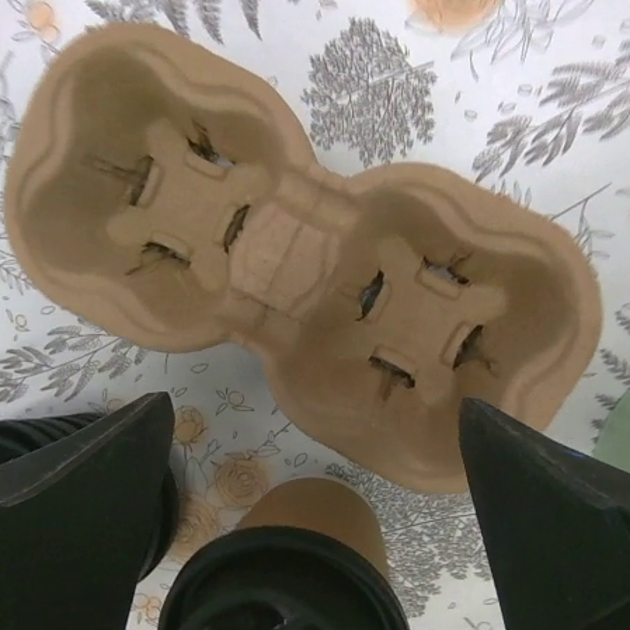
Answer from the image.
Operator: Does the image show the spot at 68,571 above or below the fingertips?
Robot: Below
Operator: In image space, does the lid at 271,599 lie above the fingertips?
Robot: No
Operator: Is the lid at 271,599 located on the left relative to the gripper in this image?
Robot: Yes
